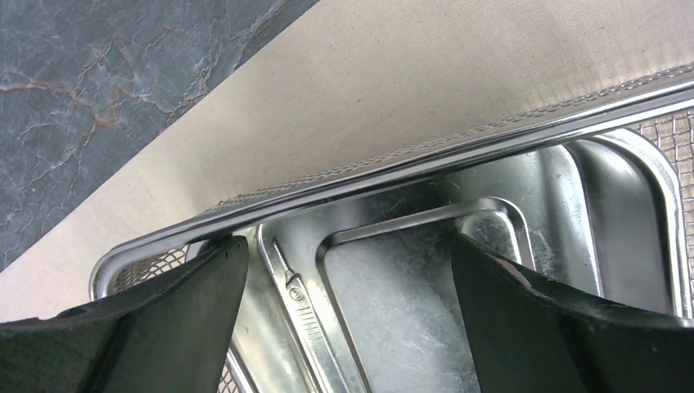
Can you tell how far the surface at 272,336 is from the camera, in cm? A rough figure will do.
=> 18 cm
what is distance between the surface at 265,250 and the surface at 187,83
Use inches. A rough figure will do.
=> 3 in
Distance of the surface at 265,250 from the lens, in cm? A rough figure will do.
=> 17 cm
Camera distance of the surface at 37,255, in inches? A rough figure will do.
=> 9 in
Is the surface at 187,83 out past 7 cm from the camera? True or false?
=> true
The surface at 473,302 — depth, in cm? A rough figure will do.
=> 12 cm
